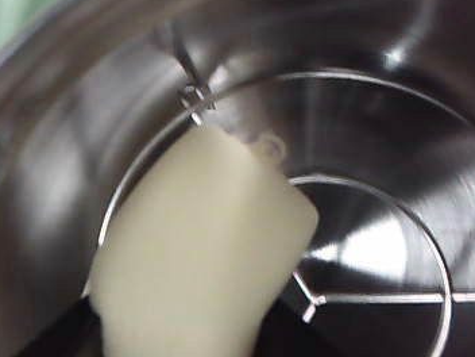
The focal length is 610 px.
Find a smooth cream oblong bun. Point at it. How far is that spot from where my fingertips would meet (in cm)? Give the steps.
Where the fingertips would meet: at (180, 308), depth ~ 12.3 cm
Smooth cream oblong bun: at (208, 238), depth ~ 10.4 cm
Ahead = object depth - fingertip depth = 10.4 - 12.3 = -1.9 cm
Right of the fingertips ~ 0.5 cm
Down from the fingertips ~ -1.7 cm
Straight-line distance = sqrt(ahead**2 + right**2 + down**2) = sqrt((-1.9)**2 + 0.5**2 + (-1.7)**2) = 2.6 cm
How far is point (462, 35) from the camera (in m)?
0.123
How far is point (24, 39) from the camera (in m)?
0.091
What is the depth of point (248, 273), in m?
0.104
